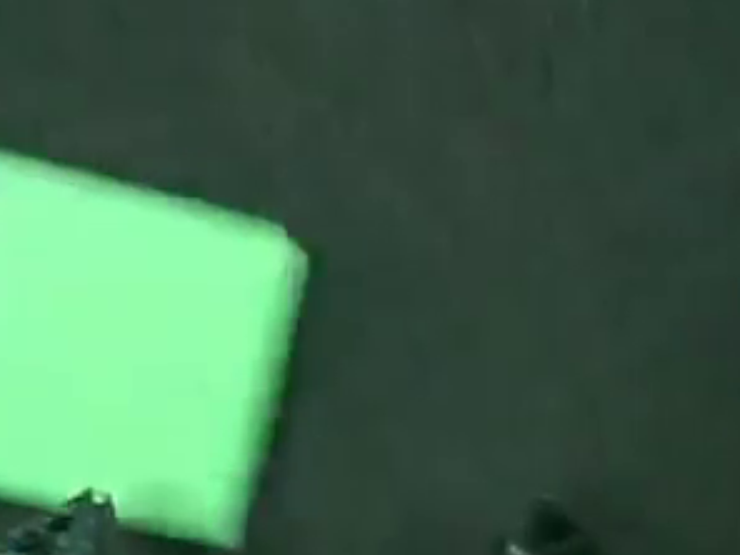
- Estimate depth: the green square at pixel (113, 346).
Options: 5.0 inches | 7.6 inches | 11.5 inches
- 5.0 inches
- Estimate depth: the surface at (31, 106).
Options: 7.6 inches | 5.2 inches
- 5.2 inches
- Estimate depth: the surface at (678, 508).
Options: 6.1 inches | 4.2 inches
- 6.1 inches
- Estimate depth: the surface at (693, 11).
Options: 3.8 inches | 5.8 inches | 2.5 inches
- 5.8 inches
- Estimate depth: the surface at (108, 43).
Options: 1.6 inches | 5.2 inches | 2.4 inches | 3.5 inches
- 5.2 inches
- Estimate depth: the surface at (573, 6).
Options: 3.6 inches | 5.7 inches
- 5.7 inches
